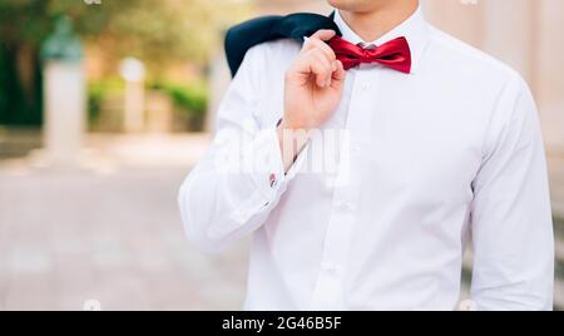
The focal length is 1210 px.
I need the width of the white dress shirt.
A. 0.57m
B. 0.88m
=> A
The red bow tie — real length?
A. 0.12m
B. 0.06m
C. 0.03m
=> A
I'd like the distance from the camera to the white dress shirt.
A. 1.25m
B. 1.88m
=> B
